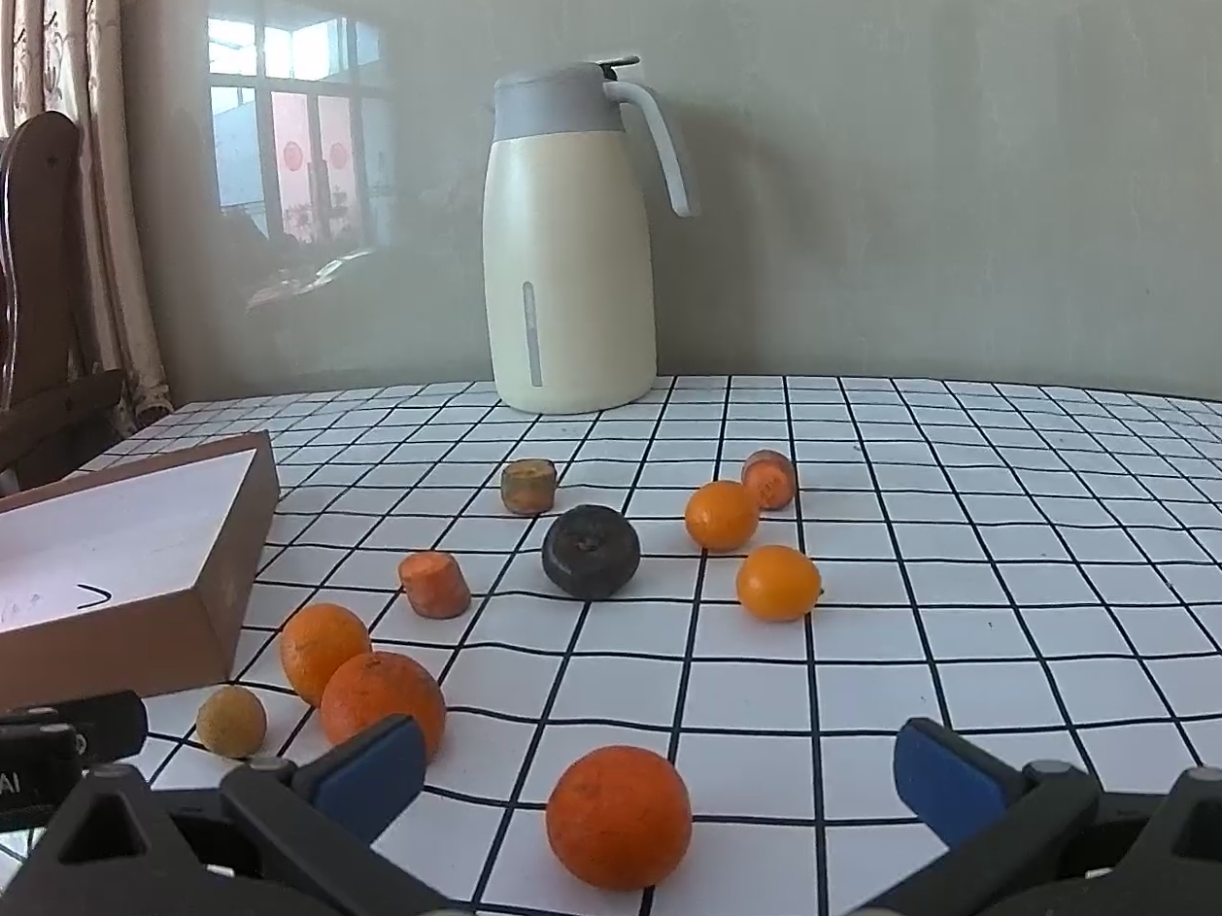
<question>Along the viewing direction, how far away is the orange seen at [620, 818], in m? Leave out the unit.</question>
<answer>0.170</answer>
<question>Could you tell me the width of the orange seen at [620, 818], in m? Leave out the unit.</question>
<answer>0.038</answer>
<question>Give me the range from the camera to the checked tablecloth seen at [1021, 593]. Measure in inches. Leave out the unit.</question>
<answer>11.9</answer>
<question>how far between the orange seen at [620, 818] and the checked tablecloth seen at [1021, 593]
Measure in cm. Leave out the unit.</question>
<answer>22.2</answer>
